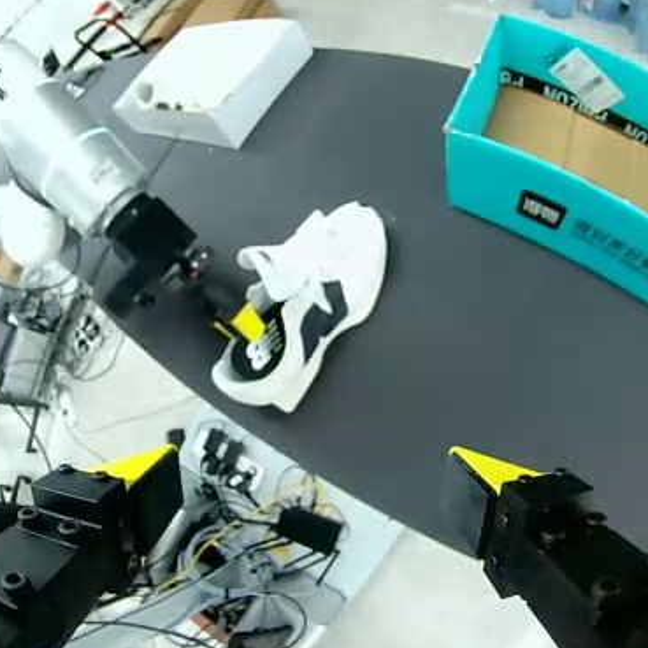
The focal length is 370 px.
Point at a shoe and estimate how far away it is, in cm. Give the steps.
Position in the image: (322, 278)
Endpoints: (279, 406), (323, 216)
Apparent size = √((323 − 279)² + (406 − 216)²) = 195 px
Physical size ≈ 23.7 cm
Distance = focal length × physical size / apparent size = 370 × 23.7 / 195 = 45.0 cm
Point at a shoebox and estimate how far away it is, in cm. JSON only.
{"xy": [576, 150], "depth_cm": 41.8}
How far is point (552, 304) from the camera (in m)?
0.40
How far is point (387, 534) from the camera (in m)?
0.99
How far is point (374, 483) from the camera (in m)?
0.43
